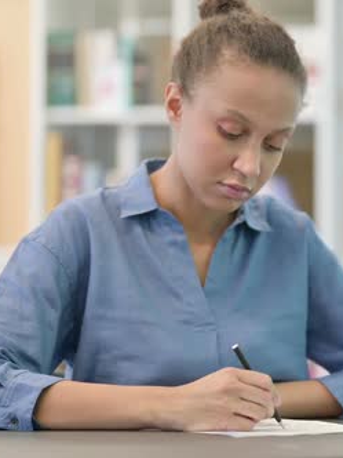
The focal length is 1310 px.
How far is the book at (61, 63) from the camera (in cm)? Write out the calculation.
Edge pixels: (61, 30), (60, 105)
Real size ≈ 25.2 cm
Size in pixels = √((61 − 60)² + (105 − 30)²) = 75 px
Depth = focal length × real size ÷ size in pixels = 1310 × 25.2 ÷ 75 = 440.2 cm
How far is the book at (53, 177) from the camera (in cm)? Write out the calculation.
Edge pixels: (53, 130), (51, 210)
Real size ≈ 26.2 cm
Size in pixels = √((53 − 51)² + (210 − 130)²) = 80 px
Depth = focal length × real size ÷ size in pixels = 1310 × 26.2 ÷ 80 = 429.0 cm
